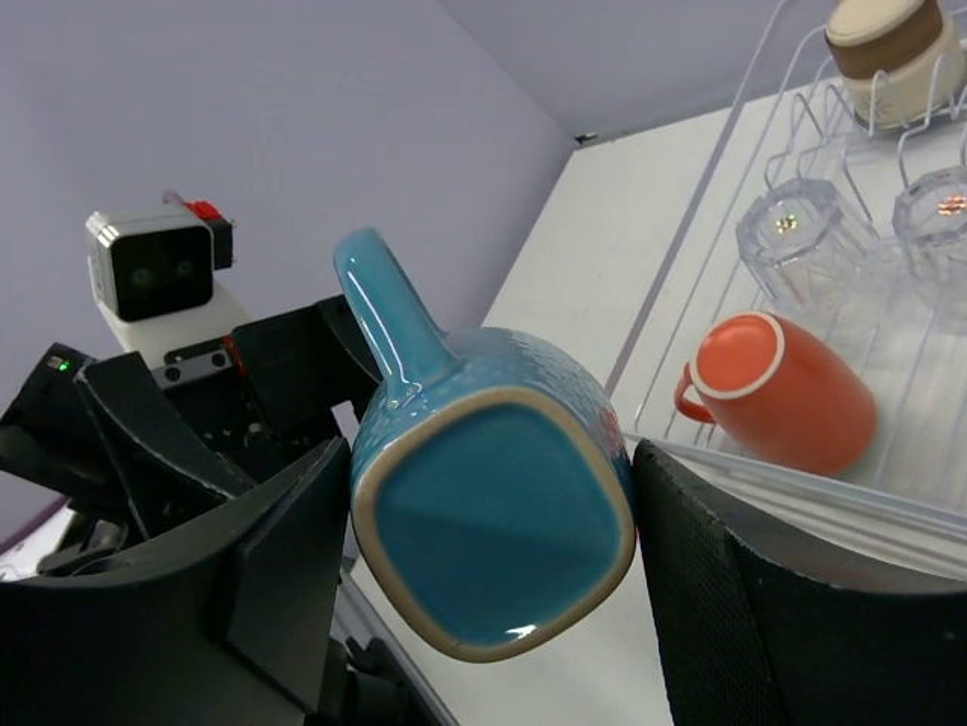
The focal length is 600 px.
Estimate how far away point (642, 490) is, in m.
0.132
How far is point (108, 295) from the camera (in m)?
0.231
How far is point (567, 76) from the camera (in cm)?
81.6
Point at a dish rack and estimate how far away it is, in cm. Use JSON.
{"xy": [895, 507], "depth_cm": 34.9}
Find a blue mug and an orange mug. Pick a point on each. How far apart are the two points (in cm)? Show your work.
Blue mug: pixel (494, 522), depth ≈ 11.7 cm
Orange mug: pixel (766, 378), depth ≈ 31.4 cm
Gap in the image plane ≈ 14.7 cm
Depth gap = 31.4 - 11.7 = 19.7 cm
Total distance = √(gap in the image plane² + depth gap²) = √(14.7² + 19.7²) = 24.6 cm
